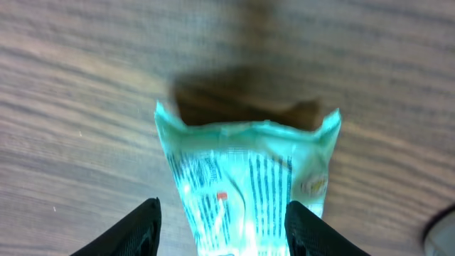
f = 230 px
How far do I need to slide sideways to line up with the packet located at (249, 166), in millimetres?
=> Maybe 10 millimetres to the right.
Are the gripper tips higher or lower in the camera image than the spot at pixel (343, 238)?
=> In the camera image, the gripper tips appear higher than the spot at pixel (343, 238).
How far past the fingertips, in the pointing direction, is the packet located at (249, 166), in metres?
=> Something like 0.010 metres.
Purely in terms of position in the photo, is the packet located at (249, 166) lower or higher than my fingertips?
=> In the photo, the packet located at (249, 166) appears higher than the fingertips.
